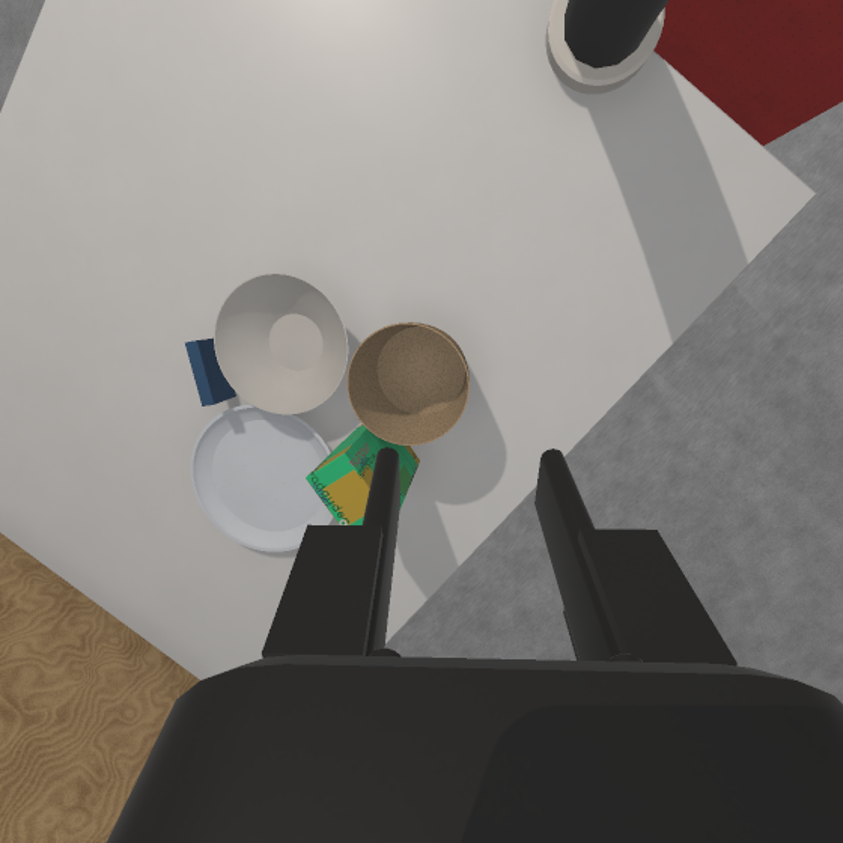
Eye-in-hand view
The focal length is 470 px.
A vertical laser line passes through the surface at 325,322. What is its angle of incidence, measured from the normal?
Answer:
about 43°
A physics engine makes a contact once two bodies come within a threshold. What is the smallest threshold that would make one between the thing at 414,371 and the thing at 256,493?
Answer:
about 3.1 in
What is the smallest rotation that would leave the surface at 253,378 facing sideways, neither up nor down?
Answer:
about 43°
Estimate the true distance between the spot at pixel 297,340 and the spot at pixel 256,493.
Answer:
about 7.2 in
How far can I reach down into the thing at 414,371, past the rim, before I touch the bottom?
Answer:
about 3.4 in
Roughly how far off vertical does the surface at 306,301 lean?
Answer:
about 46°
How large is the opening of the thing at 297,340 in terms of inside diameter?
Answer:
about 5.2 in
